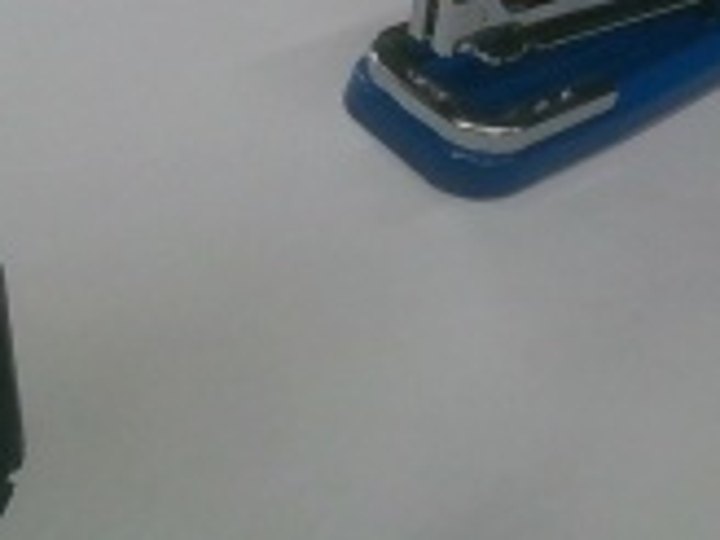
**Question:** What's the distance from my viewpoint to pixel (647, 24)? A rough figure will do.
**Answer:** 258mm

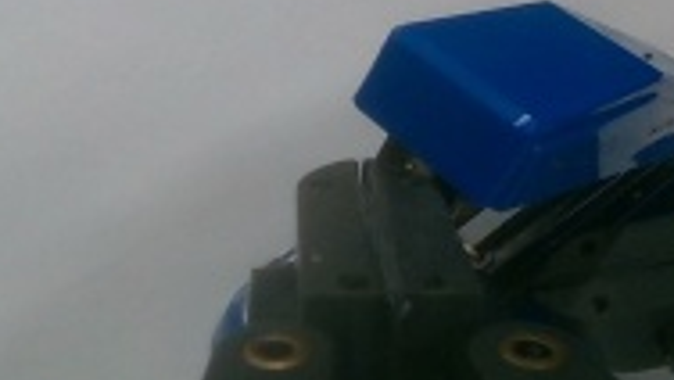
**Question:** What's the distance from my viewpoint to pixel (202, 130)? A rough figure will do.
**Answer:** 191mm

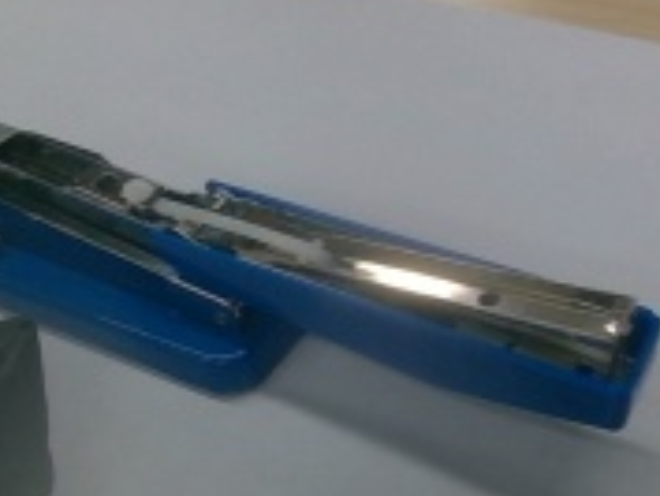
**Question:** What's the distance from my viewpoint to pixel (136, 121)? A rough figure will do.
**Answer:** 298mm

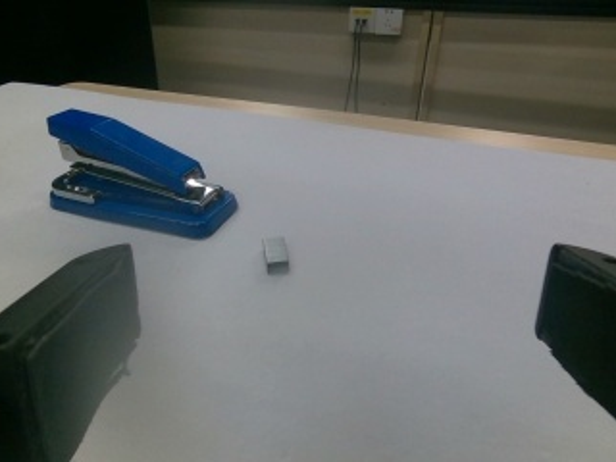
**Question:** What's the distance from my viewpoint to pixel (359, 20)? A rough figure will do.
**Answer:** 1362mm

